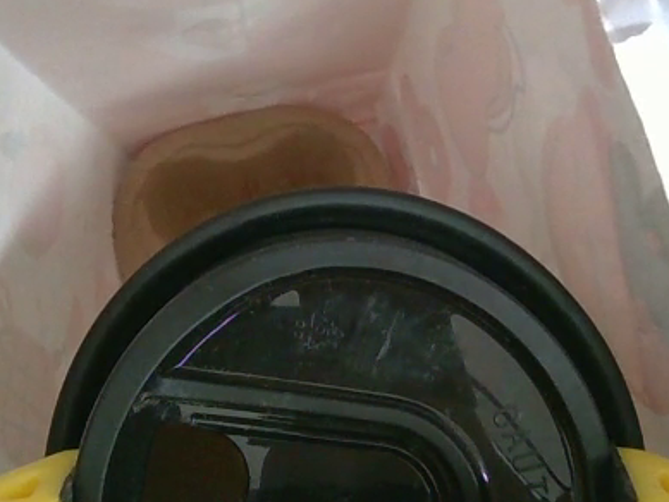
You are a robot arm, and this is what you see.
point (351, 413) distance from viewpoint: 0.089m
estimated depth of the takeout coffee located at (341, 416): 0.089m
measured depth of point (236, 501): 0.087m
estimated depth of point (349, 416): 0.089m
